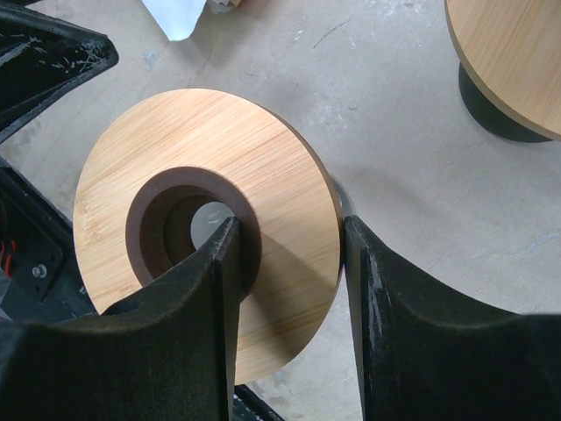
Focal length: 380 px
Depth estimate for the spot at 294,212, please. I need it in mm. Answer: 137 mm
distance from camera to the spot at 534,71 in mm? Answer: 115 mm
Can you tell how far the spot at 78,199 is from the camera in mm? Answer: 166 mm
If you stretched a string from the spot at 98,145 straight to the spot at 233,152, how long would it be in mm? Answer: 61 mm
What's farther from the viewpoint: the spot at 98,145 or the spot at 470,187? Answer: the spot at 470,187
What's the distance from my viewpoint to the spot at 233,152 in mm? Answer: 143 mm
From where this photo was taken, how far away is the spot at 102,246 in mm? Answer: 165 mm
